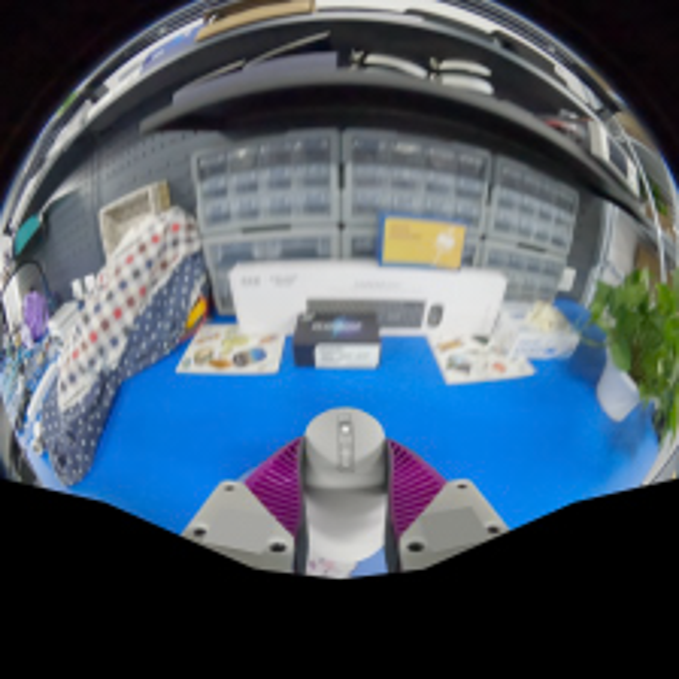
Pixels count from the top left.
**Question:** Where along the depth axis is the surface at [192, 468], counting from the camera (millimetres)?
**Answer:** Roughly 283 millimetres from the viewpoint.

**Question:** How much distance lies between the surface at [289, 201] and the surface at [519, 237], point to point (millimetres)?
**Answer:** Estimated: 480 millimetres.

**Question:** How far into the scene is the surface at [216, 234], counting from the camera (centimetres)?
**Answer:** Approximately 46.1 centimetres.

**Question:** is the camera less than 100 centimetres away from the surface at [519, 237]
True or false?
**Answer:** True

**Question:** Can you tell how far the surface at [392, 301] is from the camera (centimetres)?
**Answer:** Somewhere near 47.2 centimetres.

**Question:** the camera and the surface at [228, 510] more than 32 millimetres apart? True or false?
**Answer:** True

